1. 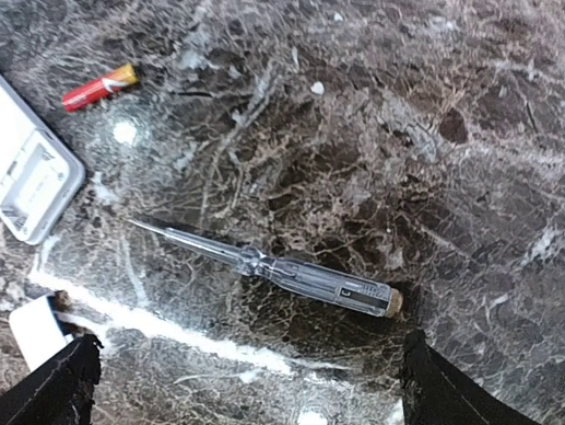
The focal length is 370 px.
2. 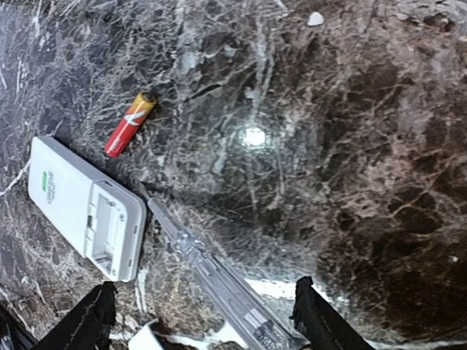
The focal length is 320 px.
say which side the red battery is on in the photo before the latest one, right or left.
left
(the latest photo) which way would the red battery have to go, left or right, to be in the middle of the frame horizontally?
right
